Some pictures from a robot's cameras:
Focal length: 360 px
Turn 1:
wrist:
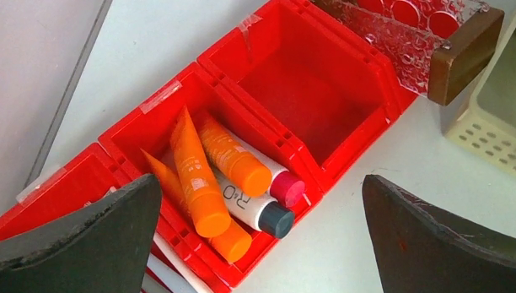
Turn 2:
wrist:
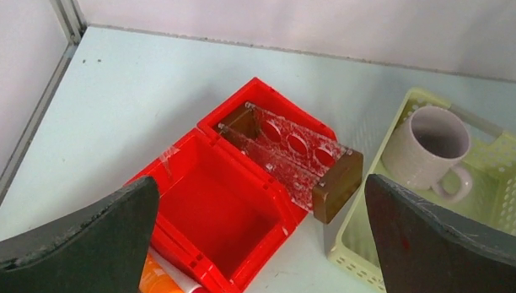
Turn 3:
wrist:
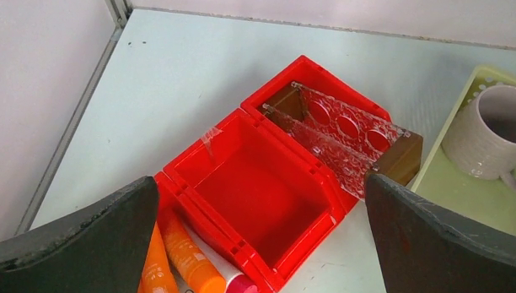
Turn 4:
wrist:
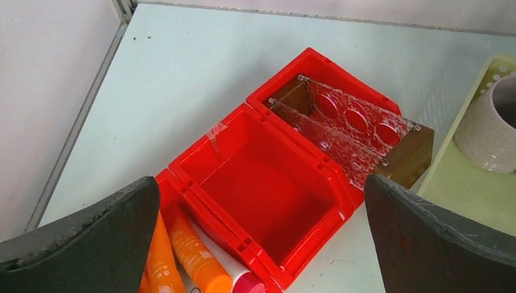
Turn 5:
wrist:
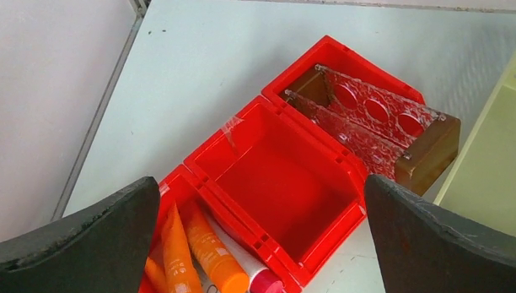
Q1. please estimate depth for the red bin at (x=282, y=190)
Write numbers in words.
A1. Forty-five centimetres.

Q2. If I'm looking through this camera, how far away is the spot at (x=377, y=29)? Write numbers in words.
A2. Fifty-six centimetres.

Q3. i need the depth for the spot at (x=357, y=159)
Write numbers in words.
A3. Thirty-eight centimetres.

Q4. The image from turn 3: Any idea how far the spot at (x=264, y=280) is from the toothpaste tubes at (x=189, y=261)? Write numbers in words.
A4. Eight centimetres.

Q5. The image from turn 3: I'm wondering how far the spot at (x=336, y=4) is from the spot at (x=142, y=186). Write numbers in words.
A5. Fifty-six centimetres.

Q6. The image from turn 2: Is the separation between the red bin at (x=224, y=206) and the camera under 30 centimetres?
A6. No.

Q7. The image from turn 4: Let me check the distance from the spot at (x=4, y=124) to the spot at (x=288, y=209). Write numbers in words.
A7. Thirty-six centimetres.

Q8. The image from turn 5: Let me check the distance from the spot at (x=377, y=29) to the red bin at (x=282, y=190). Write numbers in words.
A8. Thirty centimetres.

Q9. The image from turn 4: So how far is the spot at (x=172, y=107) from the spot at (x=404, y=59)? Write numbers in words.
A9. Thirty-seven centimetres.

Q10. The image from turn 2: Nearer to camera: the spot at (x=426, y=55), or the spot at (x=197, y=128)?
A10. The spot at (x=197, y=128).

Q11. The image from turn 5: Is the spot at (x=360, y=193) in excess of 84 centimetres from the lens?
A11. No.

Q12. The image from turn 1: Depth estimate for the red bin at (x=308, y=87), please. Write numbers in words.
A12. Forty-three centimetres.

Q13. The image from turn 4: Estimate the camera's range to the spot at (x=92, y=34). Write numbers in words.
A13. Sixty centimetres.

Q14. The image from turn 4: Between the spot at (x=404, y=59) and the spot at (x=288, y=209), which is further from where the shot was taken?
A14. The spot at (x=404, y=59).

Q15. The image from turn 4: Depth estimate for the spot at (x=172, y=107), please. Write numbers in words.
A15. Fifty-four centimetres.

